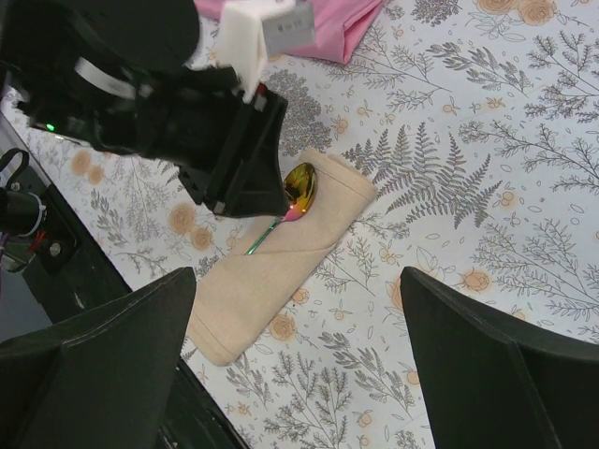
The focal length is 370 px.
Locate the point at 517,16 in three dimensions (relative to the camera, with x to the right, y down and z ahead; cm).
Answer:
(21.6, -21.1, 36.1)

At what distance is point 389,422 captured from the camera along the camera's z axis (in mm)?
339

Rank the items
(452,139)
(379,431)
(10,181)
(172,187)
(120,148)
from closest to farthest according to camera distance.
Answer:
(120,148), (379,431), (452,139), (172,187), (10,181)

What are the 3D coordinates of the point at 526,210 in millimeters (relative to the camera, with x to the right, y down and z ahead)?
(205, -17, 329)

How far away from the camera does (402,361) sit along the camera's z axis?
34.4 centimetres

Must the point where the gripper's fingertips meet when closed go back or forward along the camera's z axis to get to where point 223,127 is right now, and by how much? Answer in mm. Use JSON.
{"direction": "forward", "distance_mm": 100}

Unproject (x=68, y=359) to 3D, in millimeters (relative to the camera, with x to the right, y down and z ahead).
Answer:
(-44, 25, 69)

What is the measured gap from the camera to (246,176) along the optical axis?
0.280 m

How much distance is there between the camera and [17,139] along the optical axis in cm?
61.3

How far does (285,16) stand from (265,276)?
0.784 ft

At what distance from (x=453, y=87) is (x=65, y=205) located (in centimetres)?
54.5

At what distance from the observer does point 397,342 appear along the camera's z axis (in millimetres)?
348

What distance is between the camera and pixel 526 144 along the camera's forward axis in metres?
0.338

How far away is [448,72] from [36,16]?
35.6 cm

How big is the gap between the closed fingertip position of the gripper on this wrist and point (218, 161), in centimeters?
13.7

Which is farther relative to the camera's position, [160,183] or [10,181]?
[10,181]

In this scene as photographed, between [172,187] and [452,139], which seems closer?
[452,139]

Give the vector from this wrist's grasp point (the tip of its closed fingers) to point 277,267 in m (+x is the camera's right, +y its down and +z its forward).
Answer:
(-0.022, 0.021, 0.230)

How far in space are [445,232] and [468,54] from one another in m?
0.185

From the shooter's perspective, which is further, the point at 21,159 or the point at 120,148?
the point at 21,159

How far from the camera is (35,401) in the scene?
6.1cm

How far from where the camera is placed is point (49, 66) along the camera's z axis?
15.7 centimetres

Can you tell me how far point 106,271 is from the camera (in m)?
0.494

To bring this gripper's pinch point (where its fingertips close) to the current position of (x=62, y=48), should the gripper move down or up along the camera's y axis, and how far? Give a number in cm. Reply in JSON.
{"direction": "up", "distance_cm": 9.3}

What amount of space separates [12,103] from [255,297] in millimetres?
594

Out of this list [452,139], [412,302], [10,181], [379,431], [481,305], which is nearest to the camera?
[481,305]
